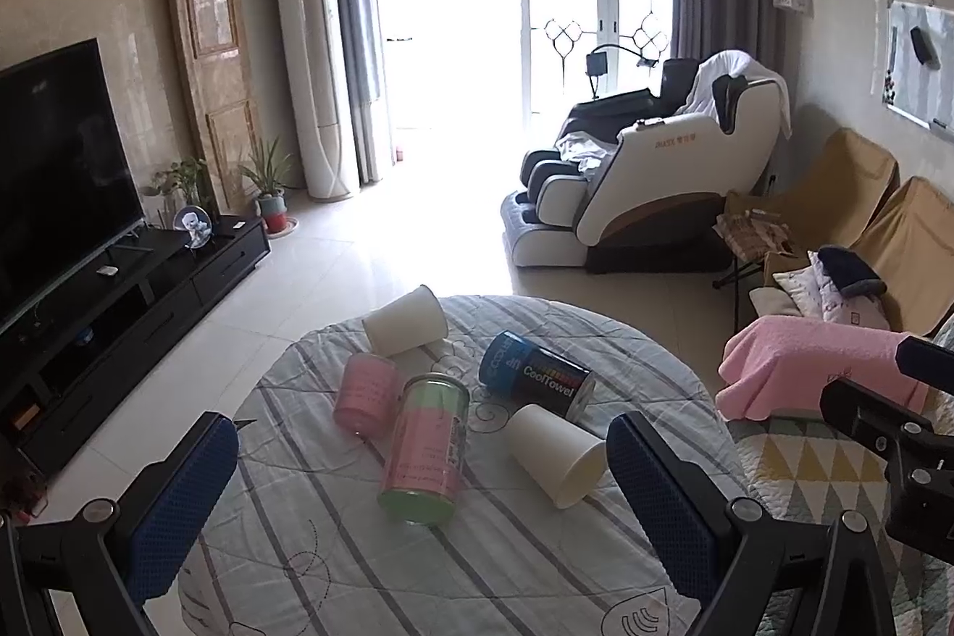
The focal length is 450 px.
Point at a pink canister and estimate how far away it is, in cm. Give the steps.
Position in the image: (366, 392)
Endpoints: (358, 437), (378, 356)
Apparent size = sqrt((378 - 358)**2 + (437 - 356)**2) = 83 px
True size ~ 8.6 cm
Depth = focal length * true size / apparent size = 450 * 8.6 / 83 = 46.6 cm
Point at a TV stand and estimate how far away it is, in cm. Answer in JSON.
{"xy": [89, 332], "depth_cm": 134.2}
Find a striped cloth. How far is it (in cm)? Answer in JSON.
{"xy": [429, 606], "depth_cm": 28.6}
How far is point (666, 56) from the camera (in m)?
2.110
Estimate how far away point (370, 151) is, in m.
2.911
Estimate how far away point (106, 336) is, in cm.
136.4
